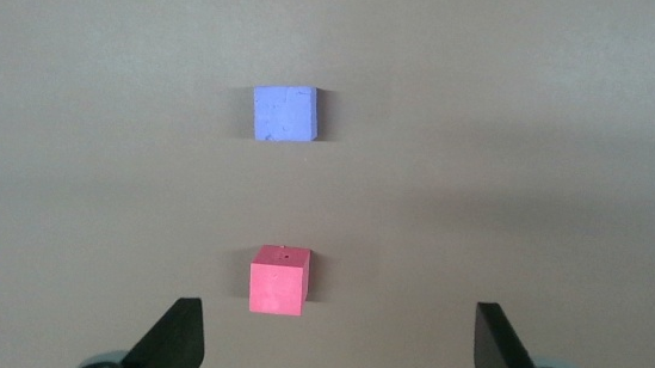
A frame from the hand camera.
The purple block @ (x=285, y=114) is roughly 6.8 cm across.
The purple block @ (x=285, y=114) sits 50.0 cm from the camera.
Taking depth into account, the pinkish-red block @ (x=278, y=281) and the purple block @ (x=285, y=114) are 19.1 cm apart.
